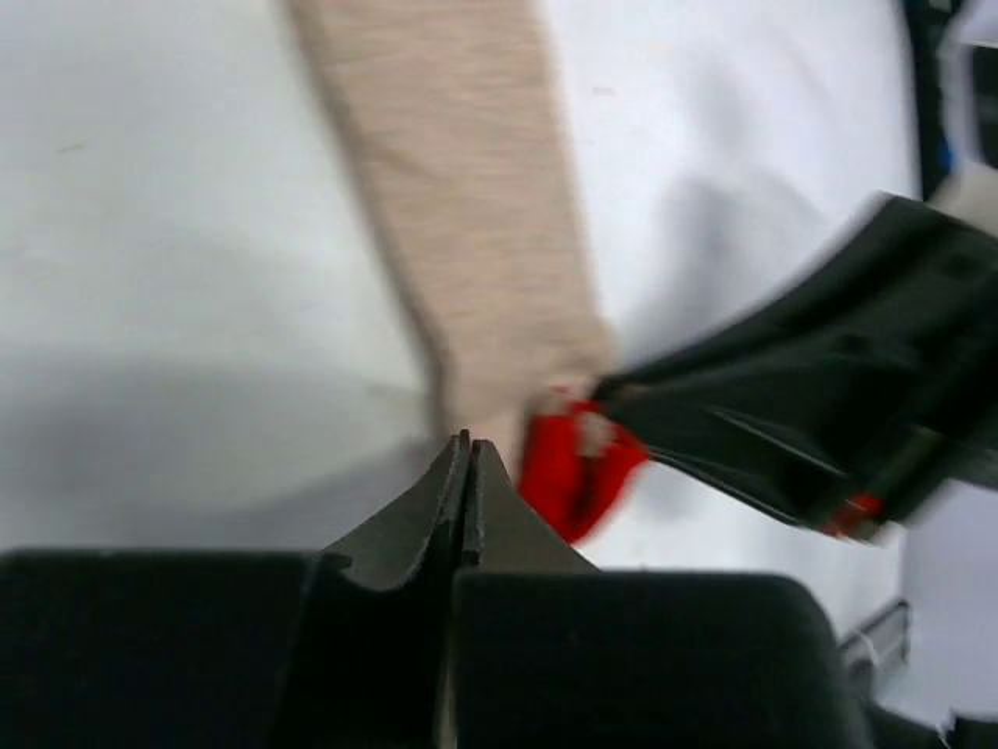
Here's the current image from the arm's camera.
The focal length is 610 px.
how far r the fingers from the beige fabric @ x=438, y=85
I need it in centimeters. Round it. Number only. 10
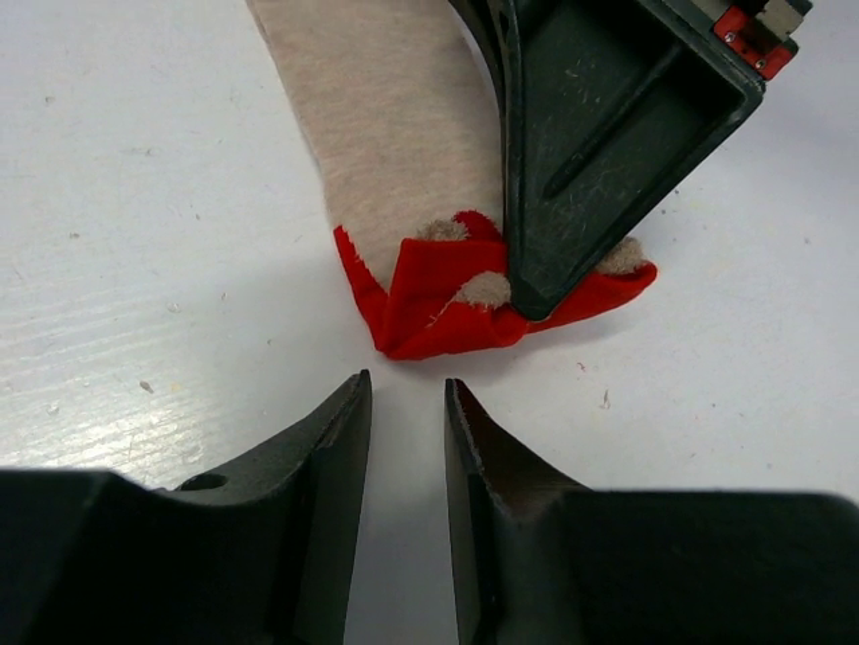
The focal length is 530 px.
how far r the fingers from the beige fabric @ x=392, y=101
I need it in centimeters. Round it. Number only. 11
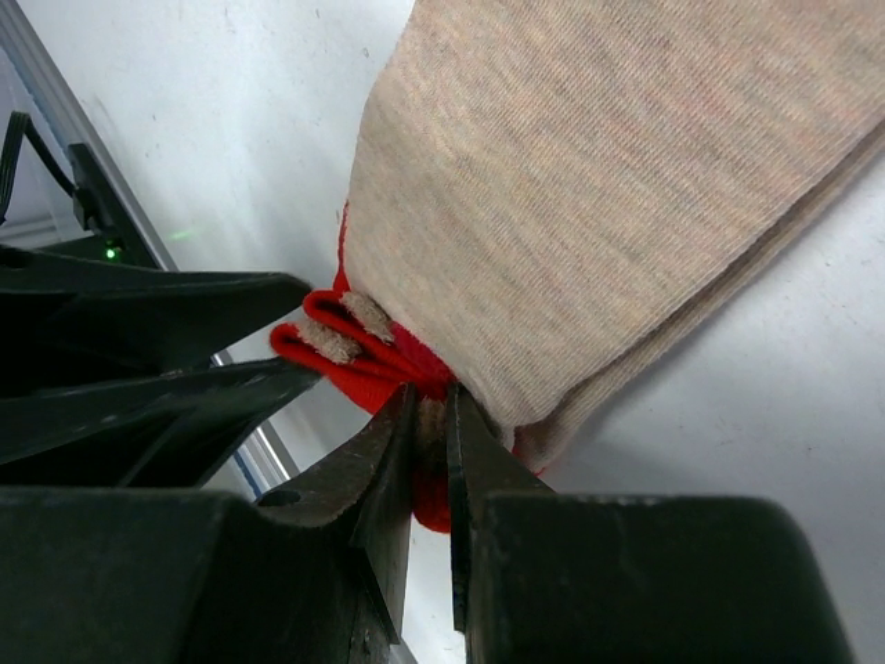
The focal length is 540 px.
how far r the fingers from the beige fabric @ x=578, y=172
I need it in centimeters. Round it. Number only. 8
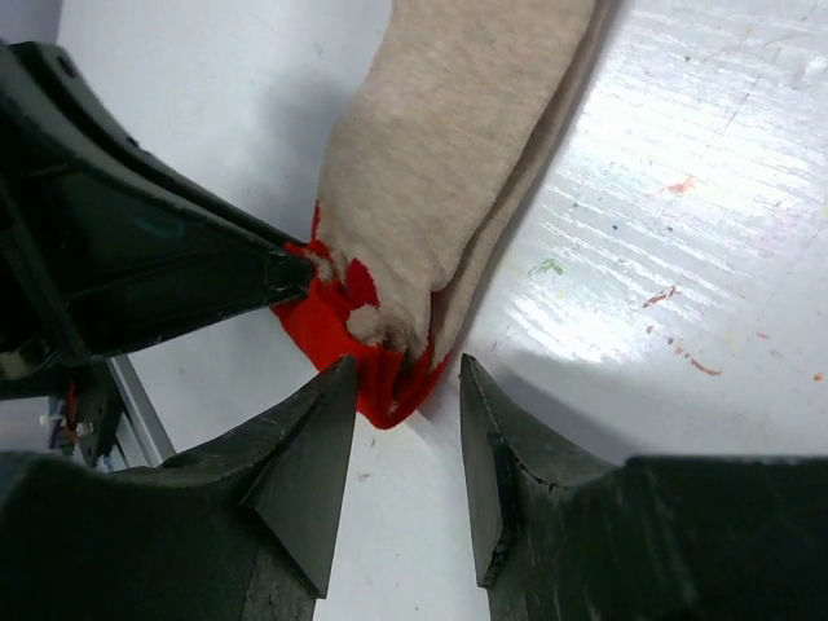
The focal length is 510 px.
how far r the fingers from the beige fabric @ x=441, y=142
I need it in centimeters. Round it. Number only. 7
